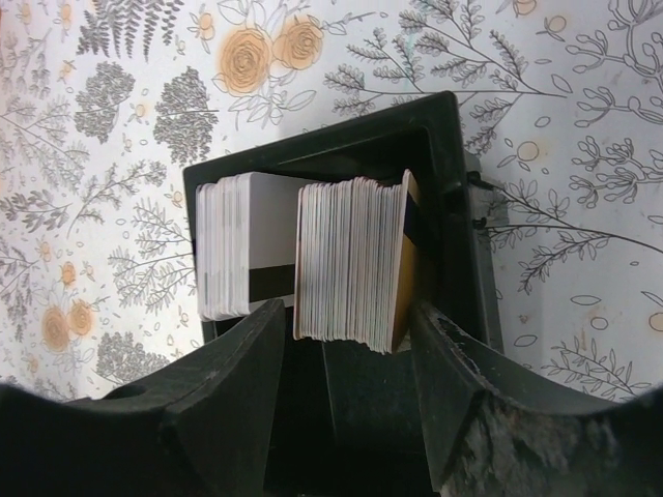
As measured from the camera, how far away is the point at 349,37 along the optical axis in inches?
9.46

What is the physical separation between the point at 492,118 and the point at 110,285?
11.87 inches

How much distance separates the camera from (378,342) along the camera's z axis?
0.143m

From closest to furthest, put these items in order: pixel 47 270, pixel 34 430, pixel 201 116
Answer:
pixel 34 430, pixel 201 116, pixel 47 270

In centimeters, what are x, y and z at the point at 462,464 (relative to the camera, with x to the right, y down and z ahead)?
(2.3, 3.8, 7.8)

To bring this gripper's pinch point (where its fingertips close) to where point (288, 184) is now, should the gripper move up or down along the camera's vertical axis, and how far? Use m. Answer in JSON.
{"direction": "up", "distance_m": 0.045}

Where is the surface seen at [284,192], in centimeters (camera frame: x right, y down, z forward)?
(-1.8, -2.2, 17.8)

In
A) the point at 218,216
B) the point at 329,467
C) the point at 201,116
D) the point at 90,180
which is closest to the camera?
the point at 218,216

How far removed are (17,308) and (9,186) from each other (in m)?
0.113

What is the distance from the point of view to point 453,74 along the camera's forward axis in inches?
8.42

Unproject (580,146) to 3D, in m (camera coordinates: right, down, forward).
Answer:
(0.107, -0.044, 0.188)

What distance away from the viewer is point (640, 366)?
18.1 cm

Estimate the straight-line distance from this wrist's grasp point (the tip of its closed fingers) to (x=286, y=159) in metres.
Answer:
0.061

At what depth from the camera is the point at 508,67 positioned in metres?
0.201

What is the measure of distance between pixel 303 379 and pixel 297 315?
0.091 meters

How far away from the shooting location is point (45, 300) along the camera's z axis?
1.319 feet

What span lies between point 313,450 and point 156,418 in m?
0.206

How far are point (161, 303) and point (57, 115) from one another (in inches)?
7.45

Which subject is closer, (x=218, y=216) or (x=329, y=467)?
(x=218, y=216)

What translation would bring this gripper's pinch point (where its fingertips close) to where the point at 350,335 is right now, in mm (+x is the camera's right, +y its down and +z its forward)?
(1, 9, 0)

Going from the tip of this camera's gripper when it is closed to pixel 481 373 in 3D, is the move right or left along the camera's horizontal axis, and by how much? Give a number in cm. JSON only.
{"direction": "right", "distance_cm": 2.3}

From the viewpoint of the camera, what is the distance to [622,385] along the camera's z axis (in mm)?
184

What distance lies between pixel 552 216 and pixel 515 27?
87 millimetres

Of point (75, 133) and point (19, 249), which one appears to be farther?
point (19, 249)

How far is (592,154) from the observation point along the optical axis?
18.6 cm

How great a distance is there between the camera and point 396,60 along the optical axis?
0.748ft
